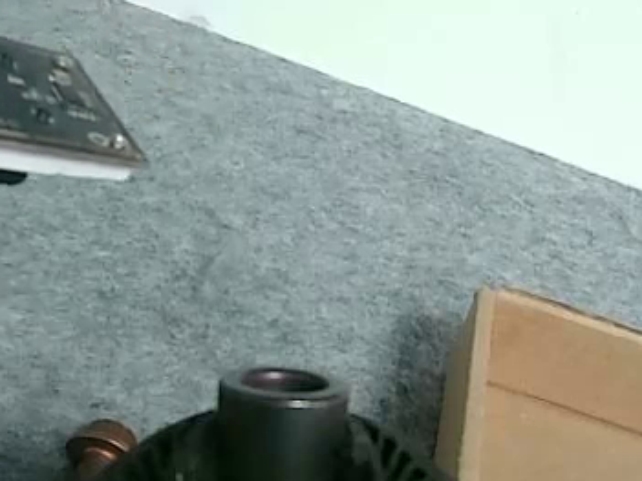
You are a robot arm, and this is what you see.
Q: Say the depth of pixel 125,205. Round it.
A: roughly 33 cm
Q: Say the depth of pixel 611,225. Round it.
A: roughly 41 cm
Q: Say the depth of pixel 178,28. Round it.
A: roughly 46 cm
